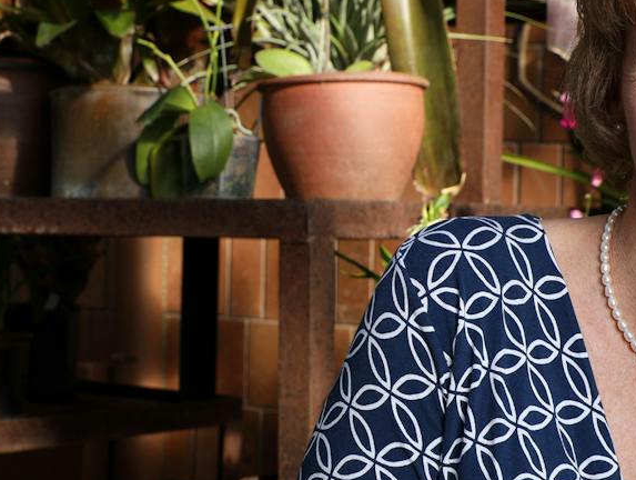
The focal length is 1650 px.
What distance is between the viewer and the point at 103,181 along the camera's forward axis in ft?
6.94

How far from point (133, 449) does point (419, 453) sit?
2.27 metres

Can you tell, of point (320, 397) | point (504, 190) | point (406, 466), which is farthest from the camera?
point (504, 190)

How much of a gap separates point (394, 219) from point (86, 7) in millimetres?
502

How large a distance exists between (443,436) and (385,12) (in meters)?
0.80

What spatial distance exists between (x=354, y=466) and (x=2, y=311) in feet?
4.26

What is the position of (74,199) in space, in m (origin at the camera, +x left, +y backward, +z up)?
(0.31, -2.08, 0.05)

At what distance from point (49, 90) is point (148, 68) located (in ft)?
0.46

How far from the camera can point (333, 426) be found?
51.8 inches

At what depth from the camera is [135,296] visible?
355cm

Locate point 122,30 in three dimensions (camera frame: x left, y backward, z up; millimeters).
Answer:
(251, -2135, 269)

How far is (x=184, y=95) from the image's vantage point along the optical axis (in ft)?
6.73

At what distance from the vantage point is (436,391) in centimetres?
133

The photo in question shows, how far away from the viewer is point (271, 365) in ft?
10.8

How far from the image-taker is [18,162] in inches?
87.5

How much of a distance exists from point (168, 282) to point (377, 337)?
2194 mm

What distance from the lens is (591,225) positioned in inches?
57.8

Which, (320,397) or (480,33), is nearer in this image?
(320,397)

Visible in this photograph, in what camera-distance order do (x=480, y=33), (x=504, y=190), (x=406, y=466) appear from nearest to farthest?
1. (x=406, y=466)
2. (x=480, y=33)
3. (x=504, y=190)

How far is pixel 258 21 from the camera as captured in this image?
2189mm

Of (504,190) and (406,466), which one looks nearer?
(406,466)

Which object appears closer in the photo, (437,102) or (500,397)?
(500,397)

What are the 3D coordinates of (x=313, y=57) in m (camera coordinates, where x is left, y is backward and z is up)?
(0.01, -2.15, 0.24)
